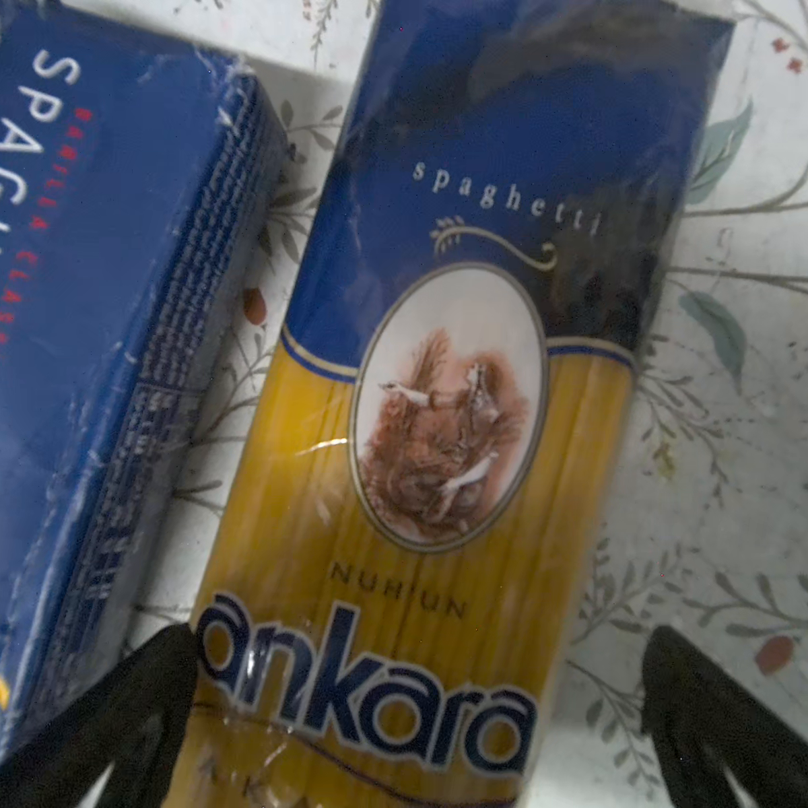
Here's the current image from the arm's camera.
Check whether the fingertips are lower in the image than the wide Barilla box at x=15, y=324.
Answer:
Yes.
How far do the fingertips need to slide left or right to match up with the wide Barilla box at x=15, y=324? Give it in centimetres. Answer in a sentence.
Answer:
The lateral move that lines the hand up with the wide Barilla box at x=15, y=324 is 7.3 centimetres left.
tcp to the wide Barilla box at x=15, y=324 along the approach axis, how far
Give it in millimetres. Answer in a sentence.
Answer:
To be level with the wide Barilla box at x=15, y=324, the gripper must still advance 19 millimetres.
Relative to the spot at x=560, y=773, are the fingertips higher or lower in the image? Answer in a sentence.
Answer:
In the image, the fingertips appear higher than the spot at x=560, y=773.
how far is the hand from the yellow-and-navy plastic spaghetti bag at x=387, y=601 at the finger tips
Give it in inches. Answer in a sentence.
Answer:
The gap from the gripper tips to the yellow-and-navy plastic spaghetti bag at x=387, y=601 is around 0.5 inches.
